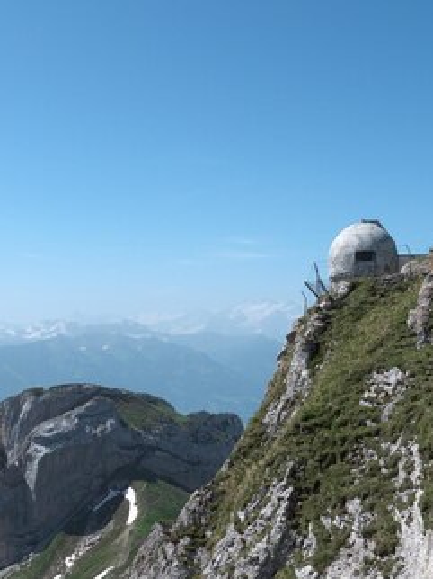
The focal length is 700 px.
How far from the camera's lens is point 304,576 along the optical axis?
101 feet

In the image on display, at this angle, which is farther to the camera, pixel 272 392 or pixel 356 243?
pixel 356 243

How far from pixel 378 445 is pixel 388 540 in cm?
535

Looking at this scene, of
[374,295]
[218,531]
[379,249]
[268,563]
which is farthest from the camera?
[379,249]

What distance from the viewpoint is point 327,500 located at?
32.8 meters

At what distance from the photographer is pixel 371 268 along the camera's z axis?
5797cm

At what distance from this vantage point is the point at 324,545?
31.1 m

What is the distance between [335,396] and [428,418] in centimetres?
639

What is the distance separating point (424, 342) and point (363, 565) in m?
13.5

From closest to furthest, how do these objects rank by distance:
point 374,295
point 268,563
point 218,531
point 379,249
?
1. point 268,563
2. point 218,531
3. point 374,295
4. point 379,249

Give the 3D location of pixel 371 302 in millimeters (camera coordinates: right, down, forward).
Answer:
(10285, 949, 47013)

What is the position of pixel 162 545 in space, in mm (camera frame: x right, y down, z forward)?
(-3170, 15135, 41212)

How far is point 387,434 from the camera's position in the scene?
33647 millimetres

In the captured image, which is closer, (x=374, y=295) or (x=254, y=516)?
(x=254, y=516)

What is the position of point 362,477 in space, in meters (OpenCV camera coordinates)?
(6.75, 8.74, 32.59)

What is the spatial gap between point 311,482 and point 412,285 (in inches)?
693

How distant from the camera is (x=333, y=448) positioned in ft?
114

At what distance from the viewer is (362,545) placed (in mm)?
29981

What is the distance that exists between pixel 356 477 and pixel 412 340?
9433 millimetres

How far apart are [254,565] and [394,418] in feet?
31.7

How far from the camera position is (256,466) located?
39.4 metres

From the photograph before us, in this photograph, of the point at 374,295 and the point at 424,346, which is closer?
the point at 424,346

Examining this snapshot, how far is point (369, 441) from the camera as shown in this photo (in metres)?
34.1
